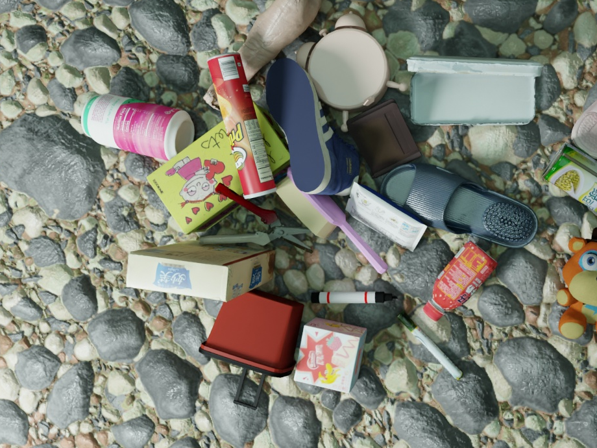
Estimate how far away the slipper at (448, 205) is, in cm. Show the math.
Opposite edges: (384, 176), (534, 236)
Actual size parallel to the image plane ≈ 25.7 cm
Size in pixels = sqrt((534 - 384)^2 + (236 - 176)^2) = 162 px
Focal length ≈ 600 px
Distance = focal length * actual size / size in pixels = 600 * 25.7 / 162 = 95.2 cm
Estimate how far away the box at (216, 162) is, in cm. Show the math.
Opposite edges: (167, 210), (278, 129)
Actual size parallel to the image plane ≈ 23.0 cm
Size in pixels = sqrt((278 - 167)^2 + (210 - 129)^2) = 137 px
Distance = focal length * actual size / size in pixels = 600 * 23.0 / 137 = 100.7 cm
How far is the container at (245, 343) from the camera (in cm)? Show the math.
Opposite edges: (290, 299), (234, 403)
Actual size parallel to the image plane ≈ 19.3 cm
Size in pixels = sqrt((290 - 234)^2 + (403 - 299)^2) = 118 px
Distance = focal length * actual size / size in pixels = 600 * 19.3 / 118 = 98.1 cm
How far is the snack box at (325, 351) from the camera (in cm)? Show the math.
Opposite edges: (336, 321), (322, 387)
Actual size parallel to the image plane ≈ 11.1 cm
Size in pixels = sqrt((336 - 322)^2 + (387 - 321)^2) = 67 px
Distance = focal length * actual size / size in pixels = 600 * 11.1 / 67 = 99.4 cm
